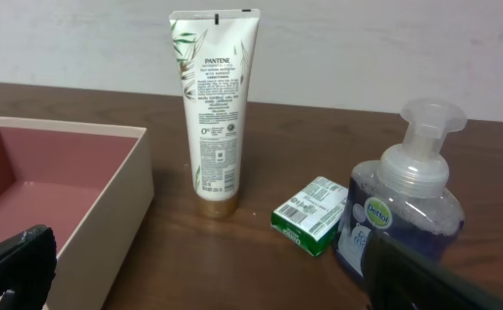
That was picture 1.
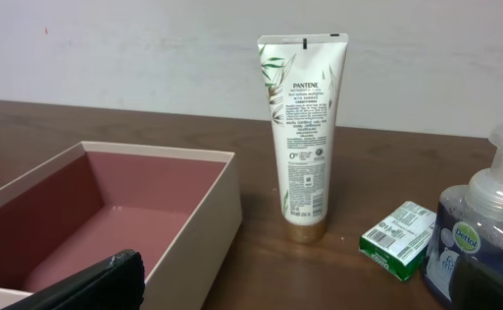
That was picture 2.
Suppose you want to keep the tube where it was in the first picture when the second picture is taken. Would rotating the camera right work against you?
no

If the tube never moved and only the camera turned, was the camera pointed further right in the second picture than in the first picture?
no

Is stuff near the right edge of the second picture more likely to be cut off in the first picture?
no

